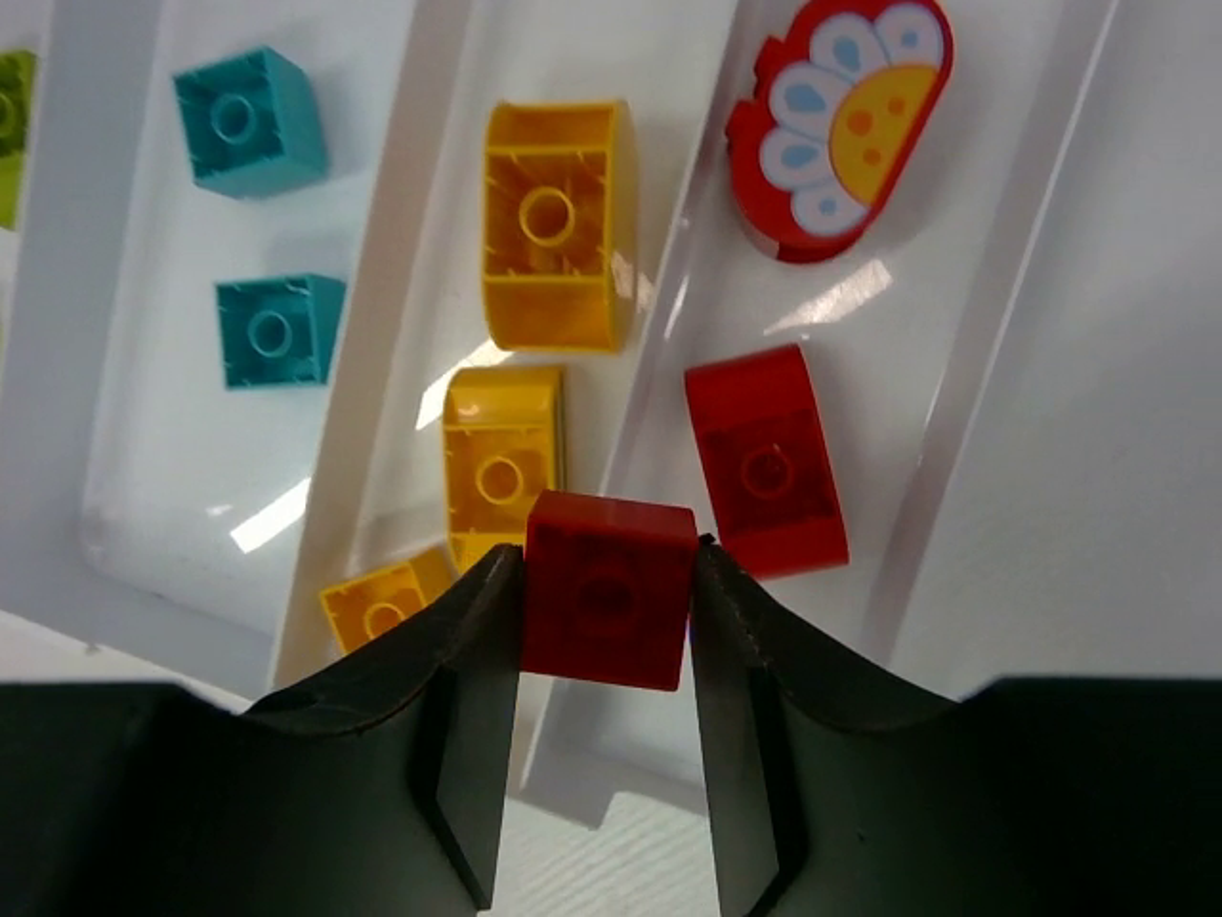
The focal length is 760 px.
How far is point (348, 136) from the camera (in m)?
0.227
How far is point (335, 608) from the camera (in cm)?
22.0
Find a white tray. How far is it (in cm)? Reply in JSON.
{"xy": [411, 285], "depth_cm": 22.7}
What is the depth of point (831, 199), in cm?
17.4
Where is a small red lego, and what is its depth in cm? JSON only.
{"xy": [610, 589], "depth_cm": 13.8}
